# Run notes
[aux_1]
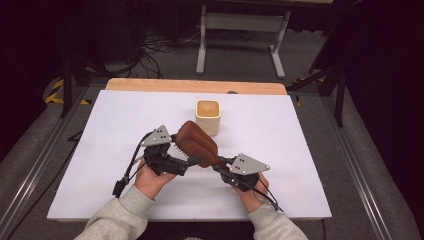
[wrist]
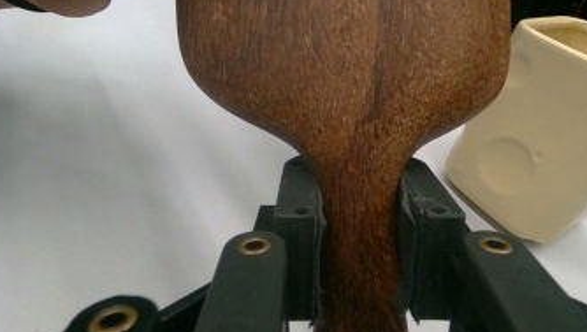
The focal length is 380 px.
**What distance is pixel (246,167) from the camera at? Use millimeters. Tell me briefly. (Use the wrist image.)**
235 millimeters, roughly.

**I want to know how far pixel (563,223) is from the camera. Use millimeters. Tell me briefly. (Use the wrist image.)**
That's 197 millimeters.

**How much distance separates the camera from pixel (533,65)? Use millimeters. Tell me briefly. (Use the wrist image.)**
180 millimeters or so.

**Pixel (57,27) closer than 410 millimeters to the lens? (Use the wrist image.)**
yes

